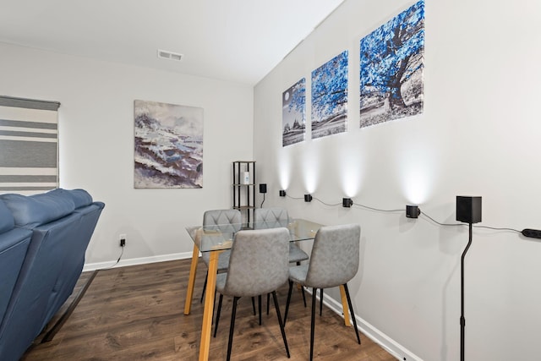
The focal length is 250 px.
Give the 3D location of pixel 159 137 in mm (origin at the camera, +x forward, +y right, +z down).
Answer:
(4027, -1779, -690)

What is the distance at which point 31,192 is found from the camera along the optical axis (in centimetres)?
332

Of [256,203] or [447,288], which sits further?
[256,203]

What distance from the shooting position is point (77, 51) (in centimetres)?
348

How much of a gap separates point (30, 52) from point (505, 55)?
5014 mm

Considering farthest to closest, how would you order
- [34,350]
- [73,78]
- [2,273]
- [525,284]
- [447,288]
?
[73,78] → [34,350] → [447,288] → [525,284] → [2,273]

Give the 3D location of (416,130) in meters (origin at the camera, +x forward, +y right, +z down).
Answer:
(1.81, 1.05, -0.36)

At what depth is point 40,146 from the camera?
3361 millimetres

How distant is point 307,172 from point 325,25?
64.4 inches

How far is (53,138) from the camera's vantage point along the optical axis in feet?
11.3

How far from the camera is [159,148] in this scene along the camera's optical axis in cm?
403

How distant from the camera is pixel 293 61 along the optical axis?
340 cm

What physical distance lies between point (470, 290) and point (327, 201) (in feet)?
4.71

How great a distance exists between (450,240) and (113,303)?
3.11 m

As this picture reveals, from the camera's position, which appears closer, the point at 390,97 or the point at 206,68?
the point at 390,97

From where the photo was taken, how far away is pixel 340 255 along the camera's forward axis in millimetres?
1877

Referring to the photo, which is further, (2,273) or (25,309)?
(25,309)

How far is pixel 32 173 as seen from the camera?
10.9ft

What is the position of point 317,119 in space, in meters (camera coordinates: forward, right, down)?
(2.88, 0.54, -0.70)

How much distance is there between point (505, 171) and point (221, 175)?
12.5 ft

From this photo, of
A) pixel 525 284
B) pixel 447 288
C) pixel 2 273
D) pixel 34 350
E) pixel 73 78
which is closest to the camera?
pixel 2 273

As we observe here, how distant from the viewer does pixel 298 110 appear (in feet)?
10.6

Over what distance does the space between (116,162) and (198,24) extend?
7.66 ft
